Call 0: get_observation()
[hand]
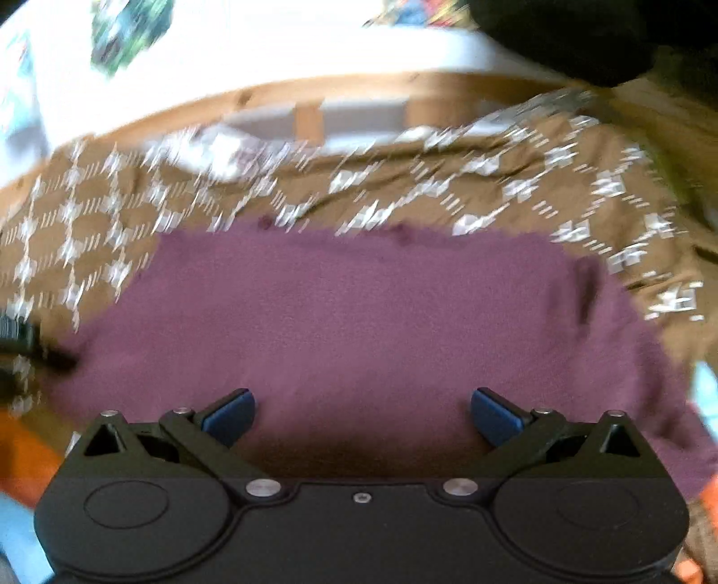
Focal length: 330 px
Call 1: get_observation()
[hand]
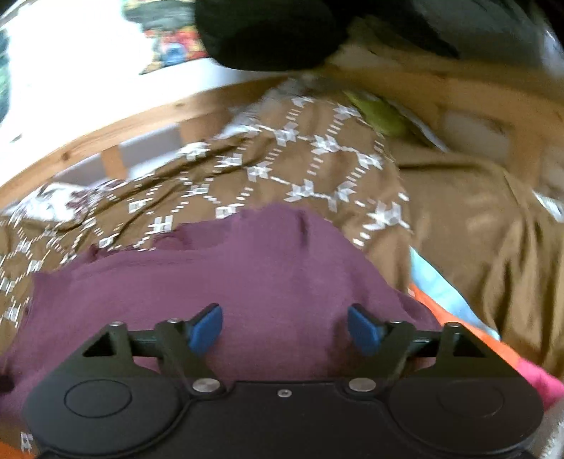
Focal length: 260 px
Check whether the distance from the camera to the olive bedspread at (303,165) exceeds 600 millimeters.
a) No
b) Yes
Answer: a)
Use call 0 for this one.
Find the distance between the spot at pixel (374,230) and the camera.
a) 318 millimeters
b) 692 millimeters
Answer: a)
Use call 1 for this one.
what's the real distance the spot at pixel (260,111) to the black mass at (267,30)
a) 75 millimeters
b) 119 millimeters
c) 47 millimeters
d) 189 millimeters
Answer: d)
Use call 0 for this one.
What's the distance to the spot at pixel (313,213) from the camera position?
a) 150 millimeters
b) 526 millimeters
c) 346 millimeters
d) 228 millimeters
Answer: c)
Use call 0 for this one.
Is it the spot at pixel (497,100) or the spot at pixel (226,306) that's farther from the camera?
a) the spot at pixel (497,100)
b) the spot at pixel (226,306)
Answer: a)
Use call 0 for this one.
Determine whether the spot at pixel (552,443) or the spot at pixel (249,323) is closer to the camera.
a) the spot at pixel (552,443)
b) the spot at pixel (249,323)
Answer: a)
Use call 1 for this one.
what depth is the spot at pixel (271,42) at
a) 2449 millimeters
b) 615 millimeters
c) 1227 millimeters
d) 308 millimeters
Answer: d)
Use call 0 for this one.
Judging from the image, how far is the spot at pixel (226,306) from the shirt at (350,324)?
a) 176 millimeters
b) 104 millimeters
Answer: b)
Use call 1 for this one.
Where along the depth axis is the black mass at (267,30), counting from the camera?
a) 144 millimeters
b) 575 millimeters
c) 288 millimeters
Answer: c)
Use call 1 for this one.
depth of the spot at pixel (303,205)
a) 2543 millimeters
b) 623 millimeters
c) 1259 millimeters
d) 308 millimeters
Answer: d)
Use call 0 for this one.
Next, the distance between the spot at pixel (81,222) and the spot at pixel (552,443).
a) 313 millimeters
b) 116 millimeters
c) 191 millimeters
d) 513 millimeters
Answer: d)
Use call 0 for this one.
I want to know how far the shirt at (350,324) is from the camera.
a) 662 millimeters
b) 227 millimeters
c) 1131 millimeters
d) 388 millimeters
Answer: b)
